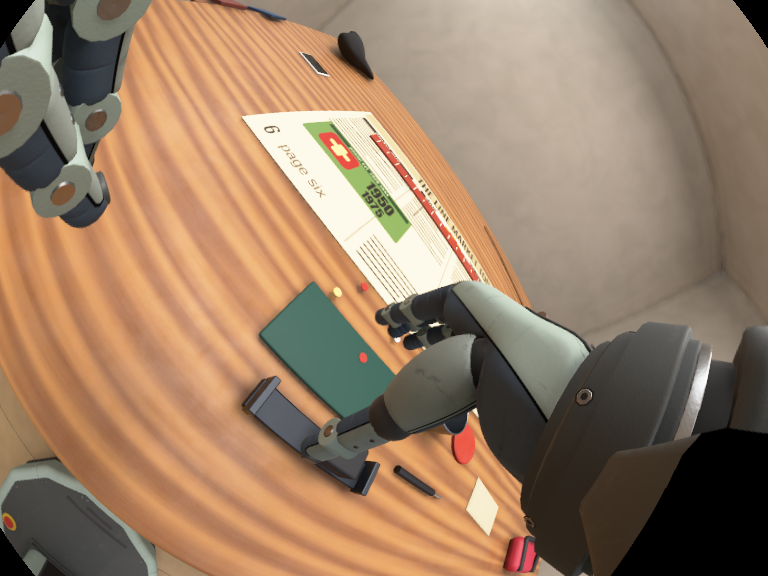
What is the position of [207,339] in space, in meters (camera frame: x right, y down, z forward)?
(-0.204, 0.060, 0.266)

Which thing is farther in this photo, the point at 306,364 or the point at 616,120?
the point at 616,120

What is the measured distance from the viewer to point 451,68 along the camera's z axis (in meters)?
1.830

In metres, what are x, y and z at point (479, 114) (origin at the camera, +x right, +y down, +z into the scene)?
(0.854, -1.551, 1.994)

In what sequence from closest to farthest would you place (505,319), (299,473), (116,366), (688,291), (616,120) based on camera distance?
(505,319) → (116,366) → (299,473) → (616,120) → (688,291)

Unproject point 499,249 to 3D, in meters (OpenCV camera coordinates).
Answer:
(0.685, -0.228, 1.509)

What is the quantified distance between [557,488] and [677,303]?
3.756 m

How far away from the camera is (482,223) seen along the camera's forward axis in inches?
56.26

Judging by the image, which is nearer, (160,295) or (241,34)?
(160,295)

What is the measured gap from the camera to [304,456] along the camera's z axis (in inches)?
4.04

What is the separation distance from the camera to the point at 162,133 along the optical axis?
0.279 metres

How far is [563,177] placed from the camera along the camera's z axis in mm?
1985

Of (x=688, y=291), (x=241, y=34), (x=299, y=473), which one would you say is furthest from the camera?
(x=688, y=291)

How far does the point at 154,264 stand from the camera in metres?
0.240

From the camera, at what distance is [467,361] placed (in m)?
0.074

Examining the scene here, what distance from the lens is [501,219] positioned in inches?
96.76

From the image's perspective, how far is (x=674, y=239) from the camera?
1659 millimetres

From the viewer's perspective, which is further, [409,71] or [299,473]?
[409,71]

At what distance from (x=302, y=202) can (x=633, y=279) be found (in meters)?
3.318

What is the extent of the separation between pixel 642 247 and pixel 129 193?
345.9 centimetres

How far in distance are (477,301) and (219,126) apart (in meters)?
0.523

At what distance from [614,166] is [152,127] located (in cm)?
298.9

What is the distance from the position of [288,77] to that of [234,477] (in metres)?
0.904
